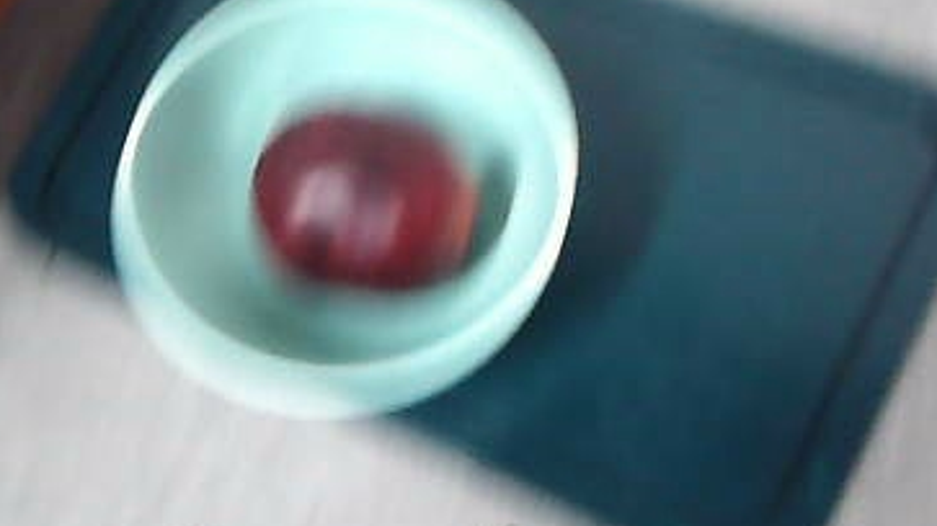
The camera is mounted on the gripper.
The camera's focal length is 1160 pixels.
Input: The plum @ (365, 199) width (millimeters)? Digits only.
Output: 60
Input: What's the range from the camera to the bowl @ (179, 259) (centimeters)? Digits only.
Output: 32.2
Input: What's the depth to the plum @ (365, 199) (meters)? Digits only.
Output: 0.295
